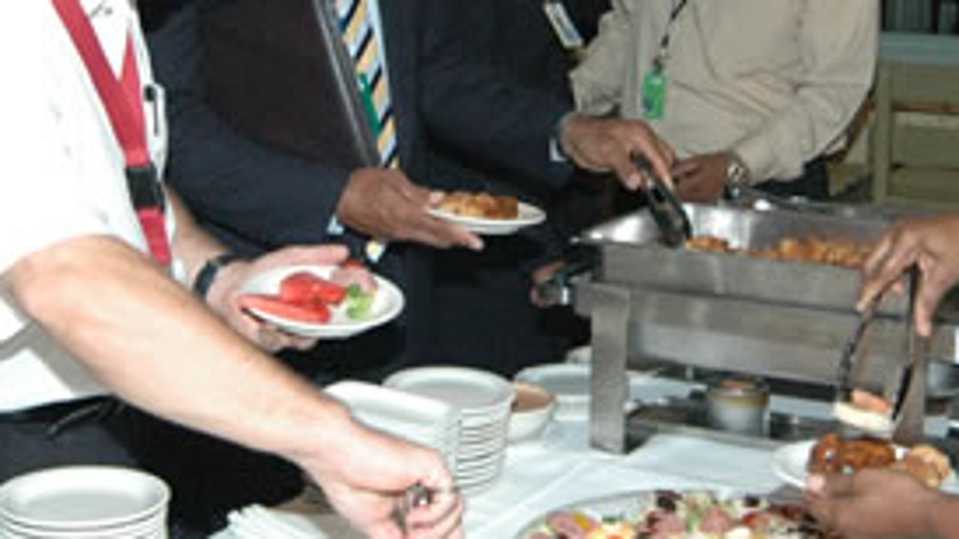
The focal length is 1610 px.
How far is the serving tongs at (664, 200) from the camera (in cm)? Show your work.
Edges: (639, 155), (682, 246)
Physical span ≈ 13.3 cm
Span in pixels = √((682 − 639)² + (246 − 155)²) = 101 px
Distance from the camera = focal length × physical span ÷ span in pixels = 1610 × 13.3 ÷ 101 = 212.0 cm
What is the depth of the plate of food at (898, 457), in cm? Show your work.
Edges: (776, 461), (949, 460)
Physical span ≈ 17.9 cm
Span in pixels = √((949 − 776)² + (461 − 460)²) = 173 px
Distance from the camera = focal length × physical span ÷ span in pixels = 1610 × 17.9 ÷ 173 = 166.6 cm
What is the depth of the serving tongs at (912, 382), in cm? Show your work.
Edges: (913, 269), (887, 438)
Physical span ≈ 19.1 cm
Span in pixels = √((913 − 887)² + (438 − 269)²) = 171 px
Distance from the camera = focal length × physical span ÷ span in pixels = 1610 × 19.1 ÷ 171 = 179.8 cm
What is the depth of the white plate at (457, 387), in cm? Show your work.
Edges: (389, 375), (514, 400)
Physical span ≈ 14.8 cm
Span in pixels = √((514 − 389)² + (400 − 375)²) = 127 px
Distance from the camera = focal length × physical span ÷ span in pixels = 1610 × 14.8 ÷ 127 = 187.6 cm
